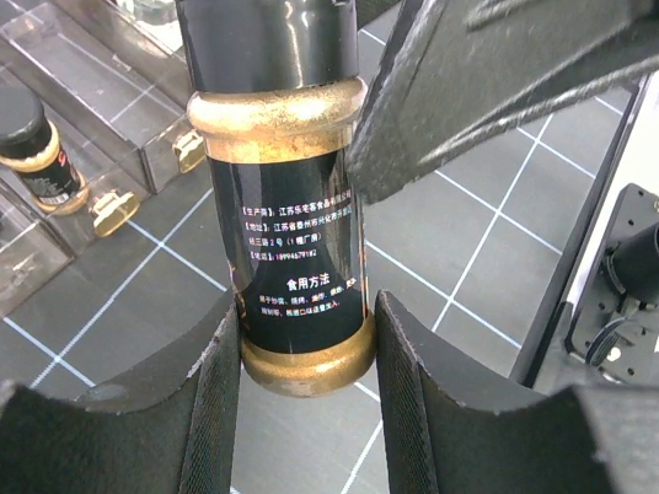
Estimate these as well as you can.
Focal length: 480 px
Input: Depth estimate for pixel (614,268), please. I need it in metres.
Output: 0.423 metres
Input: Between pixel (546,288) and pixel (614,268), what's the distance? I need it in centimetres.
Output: 6.0 centimetres
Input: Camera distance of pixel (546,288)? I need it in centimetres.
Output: 42.9 centimetres
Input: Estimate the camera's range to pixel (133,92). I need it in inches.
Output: 16.8 inches
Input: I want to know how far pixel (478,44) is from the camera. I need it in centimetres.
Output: 8.5 centimetres
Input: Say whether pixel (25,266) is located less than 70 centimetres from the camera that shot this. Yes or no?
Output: yes
